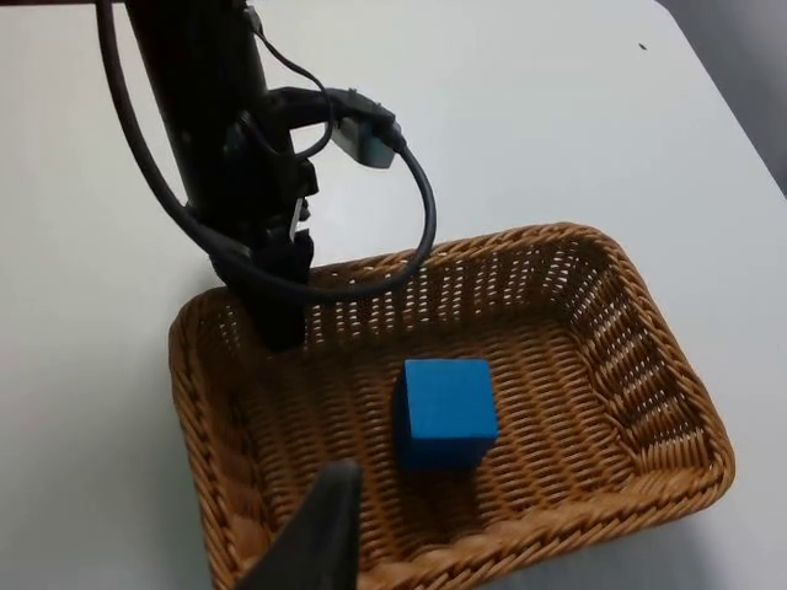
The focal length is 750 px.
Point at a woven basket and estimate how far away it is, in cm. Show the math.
Pixel: (610, 449)
Edges: (192, 468), (690, 368)
Span in the image = √((690 − 192)² + (468 − 368)²) = 508 px
Actual span ≈ 30.2 cm
Distance = focal length × actual span / span in the image = 750 × 30.2 / 508 = 44.6 cm
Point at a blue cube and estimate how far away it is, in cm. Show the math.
Pixel: (444, 396)
Edges: (445, 359), (445, 468)
Span in the image = 468 − 359 = 109 px
Actual span ≈ 6.8 cm
Distance = focal length × actual span / span in the image = 750 × 6.8 / 109 = 46.8 cm
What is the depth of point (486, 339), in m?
0.518
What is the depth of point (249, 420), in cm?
45.6
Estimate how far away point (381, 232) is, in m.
0.563
